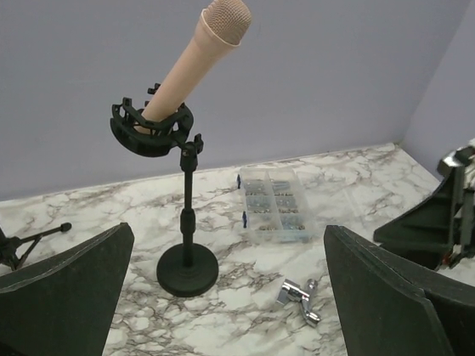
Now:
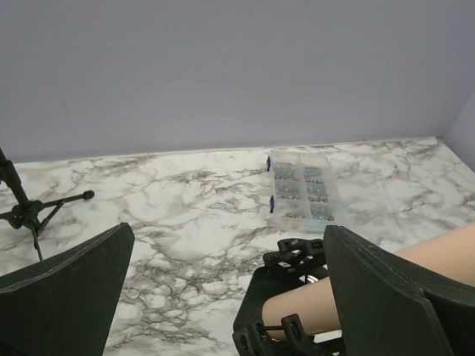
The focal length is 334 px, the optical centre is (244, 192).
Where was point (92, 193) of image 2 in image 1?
[69, 225]
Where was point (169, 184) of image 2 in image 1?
[145, 210]
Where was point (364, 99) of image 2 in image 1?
[323, 114]
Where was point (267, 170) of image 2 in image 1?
[238, 187]
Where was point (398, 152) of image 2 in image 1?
[359, 160]
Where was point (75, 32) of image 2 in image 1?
[42, 74]
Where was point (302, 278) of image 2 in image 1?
moved
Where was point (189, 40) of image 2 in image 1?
[152, 73]
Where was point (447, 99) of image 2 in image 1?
[398, 108]
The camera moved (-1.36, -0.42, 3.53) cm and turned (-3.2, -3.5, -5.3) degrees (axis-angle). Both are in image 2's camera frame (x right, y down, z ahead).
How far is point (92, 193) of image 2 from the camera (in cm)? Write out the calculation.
Same point in image 1: (69, 225)
Lens distortion: small
Without the rotation = (69, 225) rotated by (3.2, 3.5, 5.3) degrees = (93, 191)
Parallax in y = 191 - 193 = -2 px, too small to triangulate
Depth by eye ≈ 62.3 cm
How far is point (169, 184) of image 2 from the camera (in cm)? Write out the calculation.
Same point in image 1: (145, 210)
Lens distortion: small
Without the rotation = (145, 210) rotated by (3.2, 3.5, 5.3) degrees = (167, 183)
Parallax in x = 167 - 169 = -2 px, too small to triangulate
Depth by eye ≈ 67.9 cm
